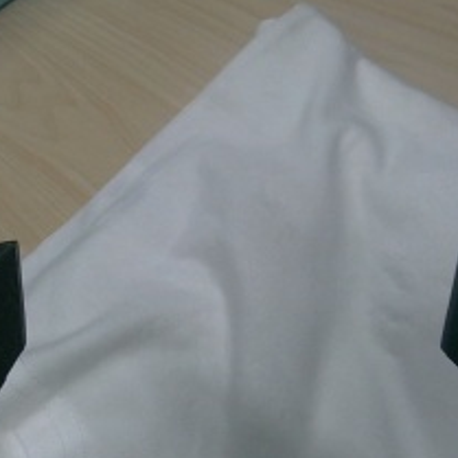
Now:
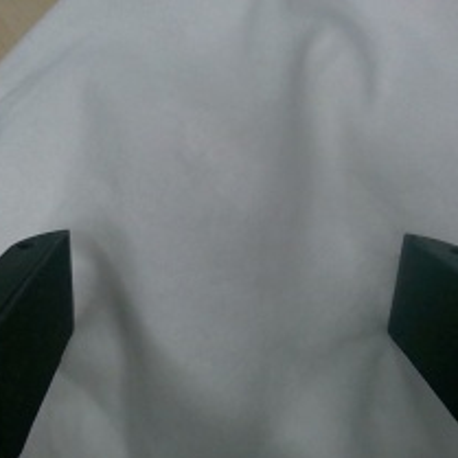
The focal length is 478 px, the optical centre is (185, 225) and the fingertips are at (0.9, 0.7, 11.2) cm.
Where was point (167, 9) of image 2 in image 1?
[250, 118]
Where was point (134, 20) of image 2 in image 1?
[229, 124]
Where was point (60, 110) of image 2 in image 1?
[184, 177]
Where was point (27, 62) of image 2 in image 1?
[159, 150]
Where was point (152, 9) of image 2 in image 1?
[240, 118]
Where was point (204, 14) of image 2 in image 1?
[274, 120]
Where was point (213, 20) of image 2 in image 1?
[280, 124]
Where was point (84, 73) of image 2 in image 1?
[198, 156]
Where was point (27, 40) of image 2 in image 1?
[158, 137]
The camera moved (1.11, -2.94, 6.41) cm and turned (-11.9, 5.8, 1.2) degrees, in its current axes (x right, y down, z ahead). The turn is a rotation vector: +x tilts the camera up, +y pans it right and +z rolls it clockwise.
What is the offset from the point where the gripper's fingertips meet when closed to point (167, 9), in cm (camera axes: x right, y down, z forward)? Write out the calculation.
Match in image 1: (250, 118)
Lens distortion: small
Without the rotation = (250, 118) rotated by (11.9, -5.8, -1.2) degrees = (200, 7)
Shift in x = 200 - 167 = 33 px
Pixels from centre = 200 - 185 = 15 px
Depth = (focal length * move right - pixels from centre * move ahead) / shift = (478 * 1.11 - 15 * 6.41) / 33 = (530.58 - 96.15) / 33 = 434.43 / 33 = 13.2 cm
Right of the camera = (x - centre x) * depth / focal length = (167 - 185) * 13.2 / 478 = -0.5 cm
Down from the camera = (y - centre y) * depth / focal length = (9 - 225) * 13.2 / 478 = -6.0 cm
Offset = (right, down, depth) - fingertips = (-0.5, -6.0, 13.2) - (0.9, 0.7, 11.2) = (-1.4, -6.7, 2.0) cm
Is that point where the fingertips would close? no
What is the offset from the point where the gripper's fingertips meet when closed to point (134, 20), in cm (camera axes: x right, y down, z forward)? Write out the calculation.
Match in image 1: (229, 124)
Lens distortion: small
Without the rotation = (229, 124) rotated by (11.9, -5.8, -1.2) degrees = (178, 14)
Shift in x = 178 - 134 = 44 px
Pixels from centre = 178 - 185 = -7 px
Depth = (focal length * move right - pixels from centre * move ahead) / shift = (478 * 1.11 - (-7) * 6.41) / 44 = (530.58 - (-44.87)) / 44 = 575.45 / 44 = 13.1 cm
Right of the camera = (x - centre x) * depth / focal length = (134 - 185) * 13.1 / 478 = -1.4 cm
Down from the camera = (y - centre y) * depth / focal length = (20 - 225) * 13.1 / 478 = -5.6 cm
Offset = (right, down, depth) - fingertips = (-1.4, -5.6, 13.1) - (0.9, 0.7, 11.2) = (-2.3, -6.3, 1.9) cm
Is that point where the fingertips would close? no
